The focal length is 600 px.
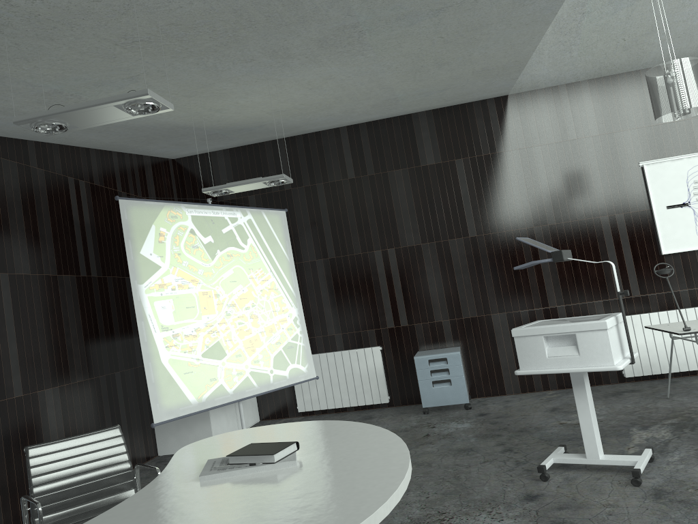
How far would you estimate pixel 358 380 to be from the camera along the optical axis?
6.77 m

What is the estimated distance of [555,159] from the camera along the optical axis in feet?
21.5

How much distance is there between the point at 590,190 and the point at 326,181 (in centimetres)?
290

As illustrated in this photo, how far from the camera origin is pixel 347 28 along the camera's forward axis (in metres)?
3.35

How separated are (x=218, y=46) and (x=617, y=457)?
332cm

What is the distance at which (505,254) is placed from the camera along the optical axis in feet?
21.6

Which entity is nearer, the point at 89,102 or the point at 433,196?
the point at 89,102

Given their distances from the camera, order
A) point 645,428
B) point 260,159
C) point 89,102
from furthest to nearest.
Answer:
point 260,159
point 645,428
point 89,102

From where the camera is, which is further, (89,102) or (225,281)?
(225,281)

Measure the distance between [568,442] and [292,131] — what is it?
14.0 feet

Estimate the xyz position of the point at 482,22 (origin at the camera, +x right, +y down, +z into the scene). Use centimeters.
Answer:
(81, -145, 368)

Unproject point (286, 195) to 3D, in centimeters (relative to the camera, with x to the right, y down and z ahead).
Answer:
(-73, -78, 711)

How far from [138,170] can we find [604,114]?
505cm

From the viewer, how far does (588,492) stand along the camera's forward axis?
3386 millimetres

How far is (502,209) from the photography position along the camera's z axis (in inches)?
261

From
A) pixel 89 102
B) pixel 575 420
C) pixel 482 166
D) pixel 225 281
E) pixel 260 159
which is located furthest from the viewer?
pixel 260 159

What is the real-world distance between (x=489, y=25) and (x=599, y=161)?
10.8 feet

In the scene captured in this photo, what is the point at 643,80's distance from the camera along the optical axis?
6468 millimetres

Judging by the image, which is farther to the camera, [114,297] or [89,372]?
[114,297]

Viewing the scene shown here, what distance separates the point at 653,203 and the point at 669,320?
3.99 feet

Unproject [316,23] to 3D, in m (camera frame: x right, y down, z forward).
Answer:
(-0.17, -1.25, 3.17)

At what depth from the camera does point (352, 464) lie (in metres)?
1.81

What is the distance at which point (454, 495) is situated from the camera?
3.64m
